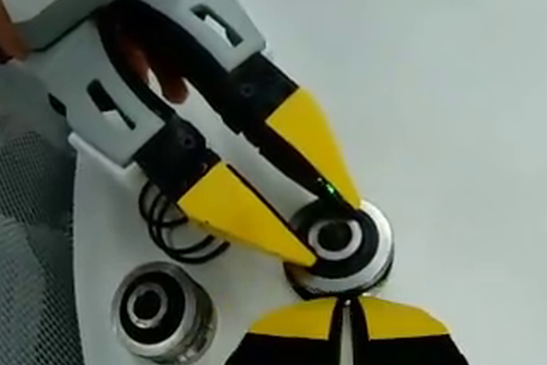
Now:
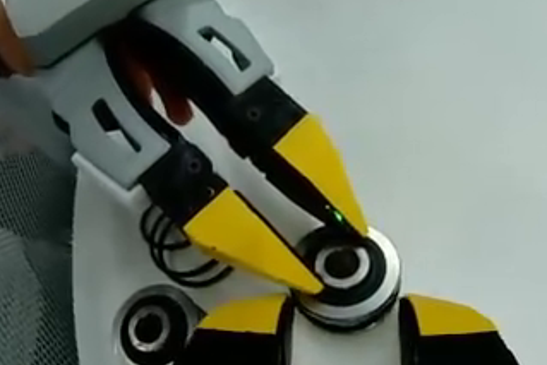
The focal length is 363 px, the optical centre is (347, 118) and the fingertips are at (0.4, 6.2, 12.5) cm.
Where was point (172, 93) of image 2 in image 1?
[167, 72]
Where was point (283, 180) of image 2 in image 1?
[276, 154]
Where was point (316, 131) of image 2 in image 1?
[308, 105]
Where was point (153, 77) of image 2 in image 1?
[148, 57]
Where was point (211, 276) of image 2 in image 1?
[208, 252]
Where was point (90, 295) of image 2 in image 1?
[90, 276]
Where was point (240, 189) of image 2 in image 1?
[233, 163]
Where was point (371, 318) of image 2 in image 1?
[362, 290]
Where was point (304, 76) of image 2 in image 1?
[297, 54]
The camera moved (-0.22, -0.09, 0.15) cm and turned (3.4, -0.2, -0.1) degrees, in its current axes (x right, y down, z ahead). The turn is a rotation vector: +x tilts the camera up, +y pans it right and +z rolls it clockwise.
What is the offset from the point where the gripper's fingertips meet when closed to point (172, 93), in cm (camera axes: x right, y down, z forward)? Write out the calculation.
Same point in image 1: (167, 72)
Lens distortion: too large to triangulate
Estimated depth: about 15.4 cm
Right of the camera: about -8.1 cm
Down from the camera: about -1.2 cm
Offset = (right, down, depth) - fingertips = (-8.1, -1.2, 15.4) - (0.4, 6.2, 12.5) = (-8.5, -7.4, 2.9) cm
Between the fingers? no
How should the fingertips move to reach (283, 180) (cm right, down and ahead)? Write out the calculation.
Same point in image 1: (276, 154)
Lens distortion: small
Without the rotation = (276, 154) rotated by (-3.4, 0.2, 0.1) degrees = (277, 176)
Disparity in x = 277 - 283 = -6 px, too small to triangulate
Estimated depth: about 13.5 cm
Right of the camera = (x - centre x) * depth / focal length = (283 - 347) * 13.5 / 363 = -2.4 cm
Down from the camera = (y - centre y) * depth / focal length = (180 - 118) * 13.5 / 363 = 2.3 cm
Offset = (right, down, depth) - fingertips = (-2.4, 2.3, 13.5) - (0.4, 6.2, 12.5) = (-2.8, -3.9, 1.0) cm
Between the fingers? no
